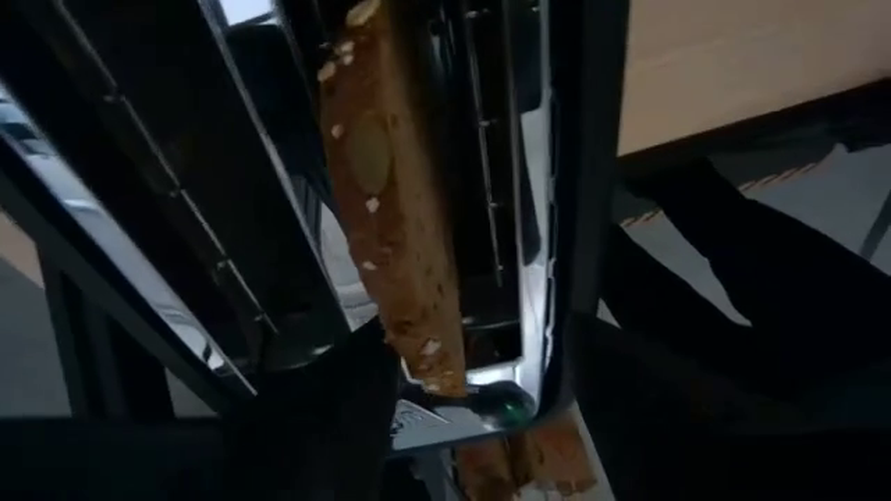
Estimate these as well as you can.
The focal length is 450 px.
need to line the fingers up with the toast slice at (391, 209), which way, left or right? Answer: I'm going with left.
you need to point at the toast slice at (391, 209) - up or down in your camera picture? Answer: In the picture, up.
